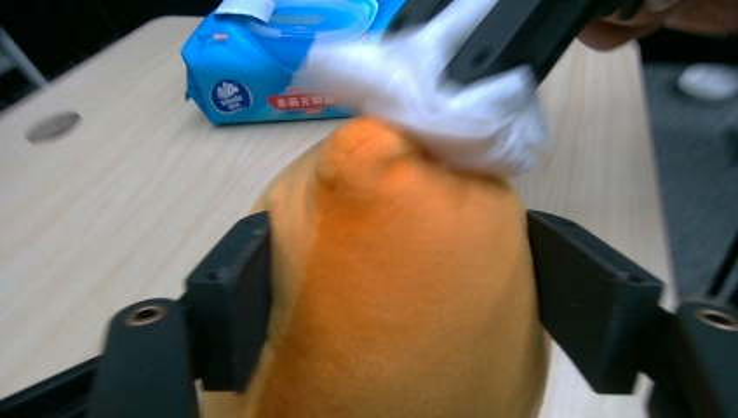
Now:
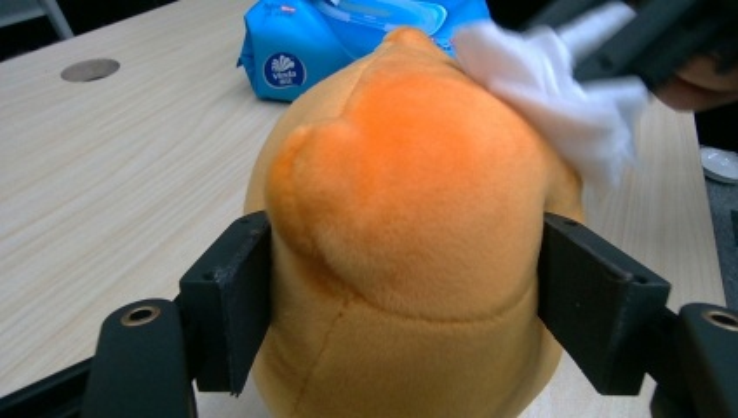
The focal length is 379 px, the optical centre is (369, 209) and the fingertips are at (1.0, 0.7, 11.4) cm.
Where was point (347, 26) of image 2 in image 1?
[280, 43]
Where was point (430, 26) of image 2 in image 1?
[362, 24]
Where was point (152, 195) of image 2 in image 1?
[127, 242]
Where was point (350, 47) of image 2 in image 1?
[287, 63]
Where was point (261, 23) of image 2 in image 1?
[198, 56]
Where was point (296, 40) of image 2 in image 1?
[234, 66]
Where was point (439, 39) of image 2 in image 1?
[371, 35]
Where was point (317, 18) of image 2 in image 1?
[250, 40]
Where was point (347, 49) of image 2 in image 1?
[284, 66]
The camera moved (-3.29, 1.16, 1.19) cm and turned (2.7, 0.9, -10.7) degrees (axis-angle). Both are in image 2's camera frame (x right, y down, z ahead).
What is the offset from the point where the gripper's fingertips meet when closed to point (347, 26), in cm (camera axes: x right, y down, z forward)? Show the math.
Match in image 1: (280, 43)
Lens distortion: small
With the camera's turn undone = (280, 43) rotated by (-2.7, -0.9, 10.7) degrees = (306, 49)
Shift in x = 306 - 347 = -41 px
Pixels from centre = 306 - 369 = -63 px
Depth = (focal length * move right - pixels from centre * move ahead) / shift = (379 * (-3.29) - (-63) * 1.19) / (-41) = (-1246.91 - (-74.97)) / (-41) = -1171.94 / (-41) = 28.6 cm
Right of the camera = (x - centre x) * depth / focal length = (347 - 369) * 28.6 / 379 = -1.7 cm
Down from the camera = (y - centre y) * depth / focal length = (26 - 209) * 28.6 / 379 = -13.8 cm
From the fingertips = (right, down, depth) - fingertips = (-1.7, -13.8, 28.6) - (1.0, 0.7, 11.4) = (-2.7, -14.5, 17.2) cm
If I closed now, would that point be between the fingertips? no
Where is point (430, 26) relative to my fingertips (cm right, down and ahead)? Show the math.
Match in image 1: (362, 24)
Lens distortion: small
With the camera's turn undone = (362, 24) rotated by (-2.7, -0.9, 10.7) degrees = (388, 47)
Shift in x = 388 - 430 = -42 px
Pixels from centre = 388 - 369 = 19 px
Depth = (focal length * move right - pixels from centre * move ahead) / shift = (379 * (-3.29) - 19 * 1.19) / (-42) = (-1246.91 - 22.61) / (-42) = -1269.52 / (-42) = 30.2 cm
Right of the camera = (x - centre x) * depth / focal length = (430 - 369) * 30.2 / 379 = 4.9 cm
Down from the camera = (y - centre y) * depth / focal length = (26 - 209) * 30.2 / 379 = -14.6 cm
From the fingertips = (right, down, depth) - fingertips = (4.9, -14.6, 30.2) - (1.0, 0.7, 11.4) = (3.9, -15.3, 18.8) cm
If I closed now, would that point be between the fingertips? no
